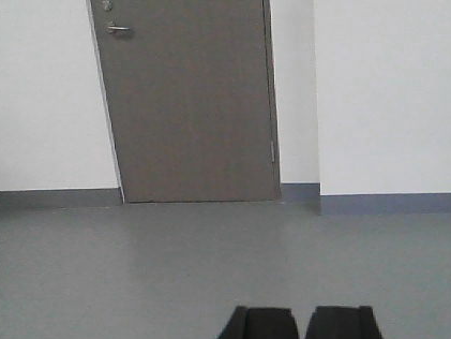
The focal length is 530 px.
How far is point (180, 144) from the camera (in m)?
2.93
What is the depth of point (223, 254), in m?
2.34
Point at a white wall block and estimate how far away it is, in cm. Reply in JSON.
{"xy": [420, 82], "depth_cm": 250.5}
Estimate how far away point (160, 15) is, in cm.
270.8
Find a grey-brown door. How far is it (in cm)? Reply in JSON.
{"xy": [184, 87], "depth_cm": 282.1}
